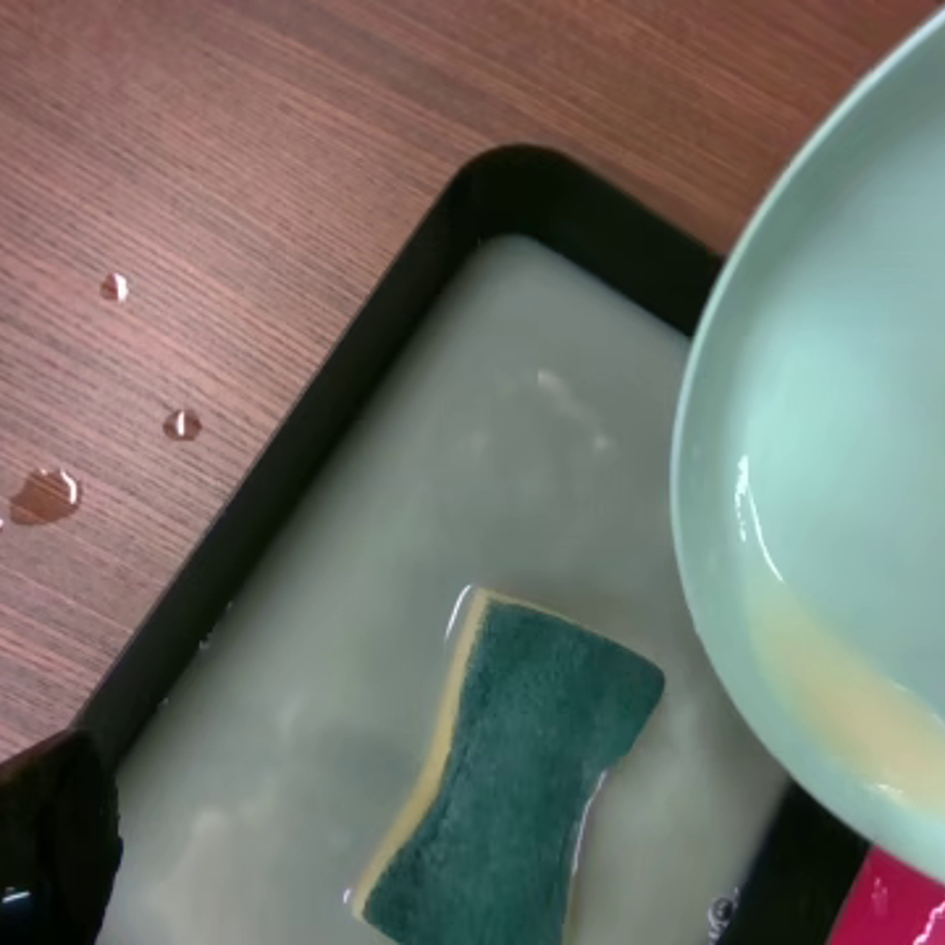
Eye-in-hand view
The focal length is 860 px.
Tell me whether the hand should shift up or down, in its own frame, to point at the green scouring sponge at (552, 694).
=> down
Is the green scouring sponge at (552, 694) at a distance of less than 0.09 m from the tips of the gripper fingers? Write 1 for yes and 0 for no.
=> 0
